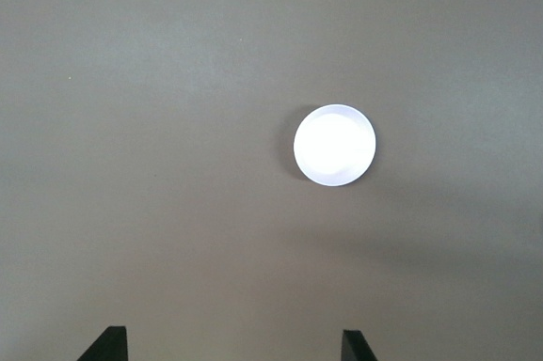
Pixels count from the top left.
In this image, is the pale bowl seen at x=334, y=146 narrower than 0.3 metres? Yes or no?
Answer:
Yes.
